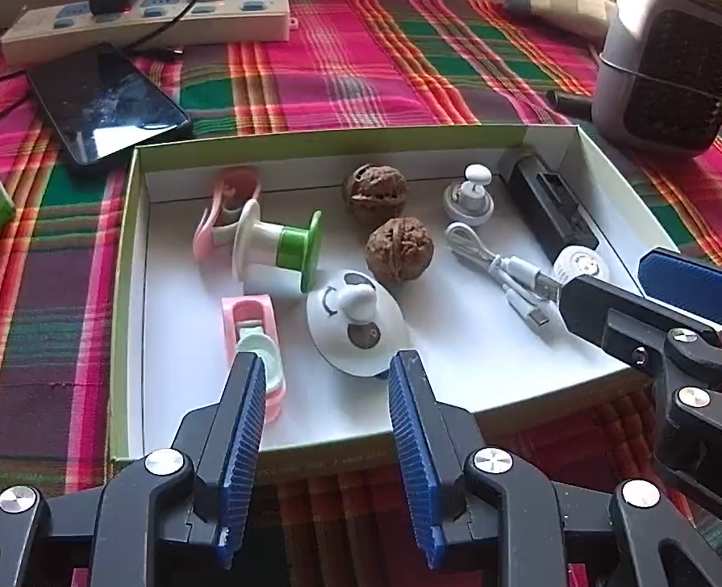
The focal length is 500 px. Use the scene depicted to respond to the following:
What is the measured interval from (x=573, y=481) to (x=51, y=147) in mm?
323

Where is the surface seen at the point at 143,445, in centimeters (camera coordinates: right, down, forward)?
(-7.3, 5.4, 15.5)

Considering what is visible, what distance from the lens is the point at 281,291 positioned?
0.206m

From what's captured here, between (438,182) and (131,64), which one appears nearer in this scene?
(438,182)

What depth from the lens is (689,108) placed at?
281mm

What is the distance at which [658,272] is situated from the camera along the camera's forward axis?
0.160m

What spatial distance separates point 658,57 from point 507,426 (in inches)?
10.28

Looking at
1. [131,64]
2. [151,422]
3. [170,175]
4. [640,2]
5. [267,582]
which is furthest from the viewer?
[131,64]

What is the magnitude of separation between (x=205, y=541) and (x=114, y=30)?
390 millimetres

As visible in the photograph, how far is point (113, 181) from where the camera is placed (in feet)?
0.778

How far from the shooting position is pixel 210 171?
22.2 cm

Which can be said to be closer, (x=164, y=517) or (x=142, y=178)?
(x=164, y=517)

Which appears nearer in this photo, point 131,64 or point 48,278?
point 48,278

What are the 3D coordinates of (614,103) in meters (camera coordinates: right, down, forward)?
(0.178, -0.125, 0.294)

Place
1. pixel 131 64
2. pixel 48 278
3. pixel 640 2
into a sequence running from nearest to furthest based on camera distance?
pixel 48 278 < pixel 640 2 < pixel 131 64

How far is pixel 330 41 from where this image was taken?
1.210ft

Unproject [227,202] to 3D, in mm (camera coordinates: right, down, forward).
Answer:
(-60, -41, 216)

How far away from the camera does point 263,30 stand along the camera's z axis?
349 millimetres

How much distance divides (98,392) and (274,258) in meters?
0.087

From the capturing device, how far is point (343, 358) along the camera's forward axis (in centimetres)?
17.3

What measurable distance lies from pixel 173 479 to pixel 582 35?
546mm

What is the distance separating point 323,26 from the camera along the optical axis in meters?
0.391

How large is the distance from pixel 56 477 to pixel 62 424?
0.022m
